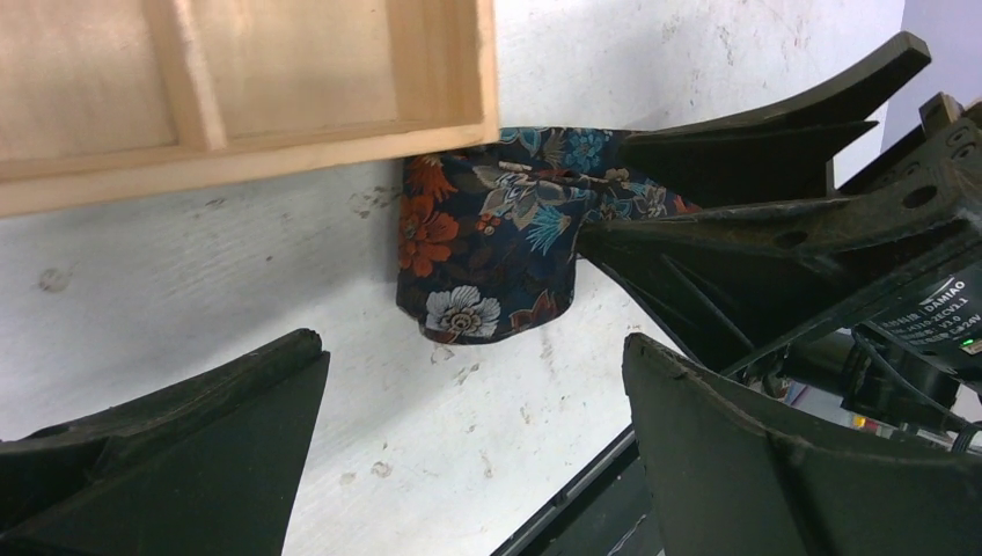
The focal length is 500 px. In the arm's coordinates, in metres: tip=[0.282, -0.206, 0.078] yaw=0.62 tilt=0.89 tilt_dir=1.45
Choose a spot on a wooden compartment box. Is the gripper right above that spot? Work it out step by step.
Wooden compartment box: pixel (305, 87)
Spot straight below the gripper: (398, 305)
Gap right in the picture: about -0.018 m
Gap up in the picture: about 0.074 m
Picture right, in the arm's axes = (cos(yaw), sin(yaw)) = (cos(0.62), sin(0.62)) = (0.814, 0.581)
Picture up, in the arm's axes = (-sin(yaw), cos(yaw)) = (-0.581, 0.814)
Move = gap right * picture right + gap up * picture up = -0.018 * (0.814, 0.581) + 0.074 * (-0.581, 0.814) = (-0.058, 0.050) m
New position = tip + move = (0.282, -0.206) + (-0.058, 0.050) = (0.224, -0.156) m
Distance to move = sqrt((-0.058)^2 + 0.050^2) = 0.077 m
Lined up (within 0.02 m)? 0.077 >= 0.02, so no
